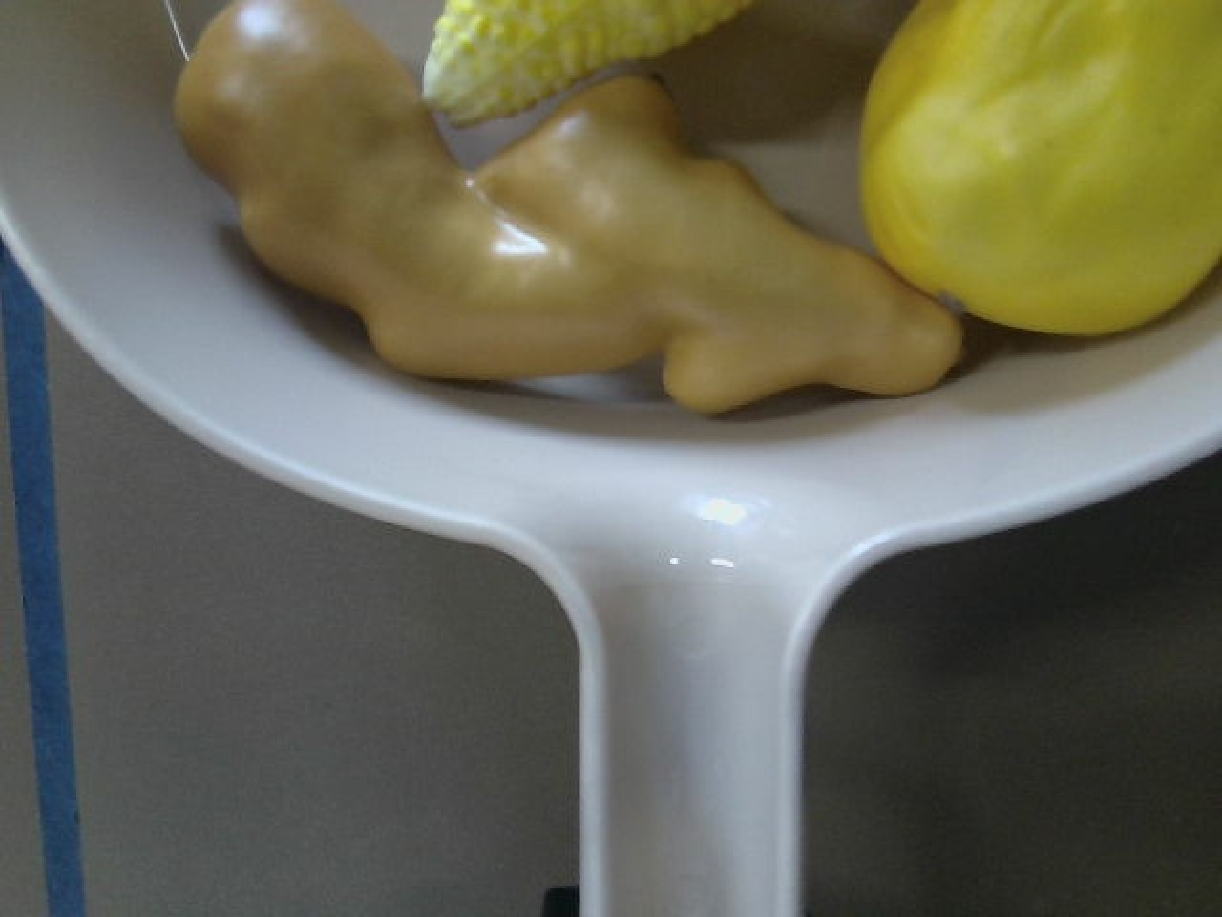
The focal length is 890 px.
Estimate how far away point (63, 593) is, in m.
0.199
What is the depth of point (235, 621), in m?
0.195
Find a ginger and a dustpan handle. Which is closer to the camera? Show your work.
Ginger: pixel (575, 268), depth ≈ 13.7 cm
Dustpan handle: pixel (686, 726), depth ≈ 11.7 cm
Compare the depths: 11.7 < 13.7
Closer: dustpan handle
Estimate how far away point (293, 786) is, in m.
0.200
